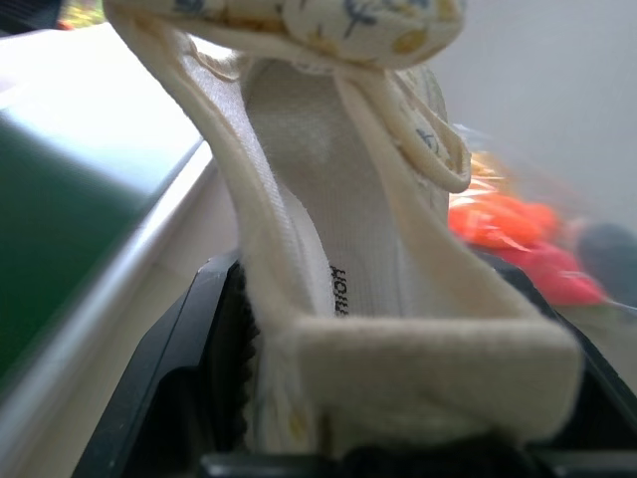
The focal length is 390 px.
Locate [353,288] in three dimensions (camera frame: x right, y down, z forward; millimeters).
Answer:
(9, 11, 96)

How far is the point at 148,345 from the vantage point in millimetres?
64

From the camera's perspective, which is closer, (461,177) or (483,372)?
(483,372)

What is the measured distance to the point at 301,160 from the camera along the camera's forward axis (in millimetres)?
103

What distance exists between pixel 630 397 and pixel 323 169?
77mm

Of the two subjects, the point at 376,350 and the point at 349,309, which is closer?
the point at 376,350

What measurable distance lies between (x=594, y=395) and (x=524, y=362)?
0.018 metres

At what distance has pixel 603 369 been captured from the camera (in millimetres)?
65

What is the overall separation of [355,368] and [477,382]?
18 millimetres

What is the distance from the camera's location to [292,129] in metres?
0.102

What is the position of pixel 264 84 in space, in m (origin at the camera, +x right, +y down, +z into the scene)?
(-0.013, -0.040, 0.099)

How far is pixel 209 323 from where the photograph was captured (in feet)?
0.214

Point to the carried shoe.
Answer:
(337, 249)

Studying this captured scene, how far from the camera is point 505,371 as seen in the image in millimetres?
58

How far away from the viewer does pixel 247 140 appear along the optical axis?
6.8 cm

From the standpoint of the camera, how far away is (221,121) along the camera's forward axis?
0.215 feet
